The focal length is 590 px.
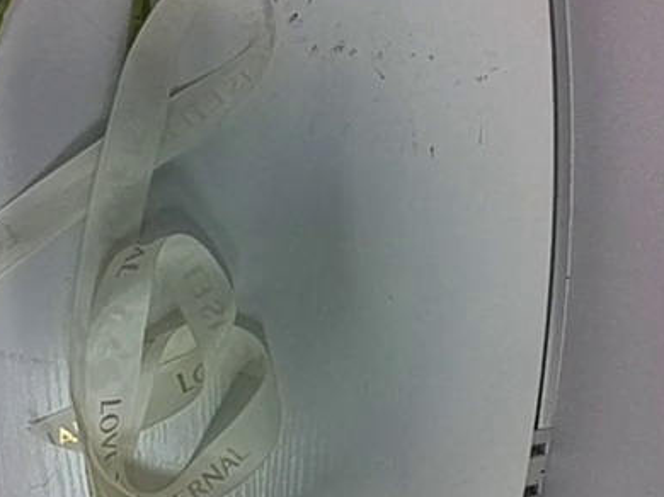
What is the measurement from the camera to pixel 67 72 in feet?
0.755

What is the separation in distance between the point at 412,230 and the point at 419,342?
0.057m

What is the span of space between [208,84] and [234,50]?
0.80 inches

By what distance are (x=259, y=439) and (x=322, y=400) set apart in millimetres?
41

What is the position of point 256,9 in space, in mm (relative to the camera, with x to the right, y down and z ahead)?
(-34, -112, 258)

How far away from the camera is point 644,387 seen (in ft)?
0.939

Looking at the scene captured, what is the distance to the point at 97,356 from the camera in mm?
219

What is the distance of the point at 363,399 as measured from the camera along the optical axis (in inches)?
11.19

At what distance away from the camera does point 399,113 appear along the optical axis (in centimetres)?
28.4

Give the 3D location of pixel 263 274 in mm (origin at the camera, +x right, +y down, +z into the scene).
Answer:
(-31, 12, 264)

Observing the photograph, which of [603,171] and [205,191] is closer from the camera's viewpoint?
[205,191]

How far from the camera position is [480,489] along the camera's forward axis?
1.030ft

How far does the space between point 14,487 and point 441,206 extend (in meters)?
0.249

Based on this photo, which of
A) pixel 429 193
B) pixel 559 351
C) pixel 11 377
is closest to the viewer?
pixel 11 377

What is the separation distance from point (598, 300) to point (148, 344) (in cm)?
24.6

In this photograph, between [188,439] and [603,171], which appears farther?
[603,171]

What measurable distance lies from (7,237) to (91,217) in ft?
0.125

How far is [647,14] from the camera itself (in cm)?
27.7

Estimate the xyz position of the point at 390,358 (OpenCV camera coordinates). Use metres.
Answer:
(0.030, 0.054, 0.288)

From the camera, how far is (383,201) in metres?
0.283

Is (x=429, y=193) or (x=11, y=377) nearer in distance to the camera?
(x=11, y=377)

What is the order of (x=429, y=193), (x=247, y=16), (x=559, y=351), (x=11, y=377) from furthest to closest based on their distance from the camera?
(x=559, y=351), (x=429, y=193), (x=247, y=16), (x=11, y=377)

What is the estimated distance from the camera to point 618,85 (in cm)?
30.1
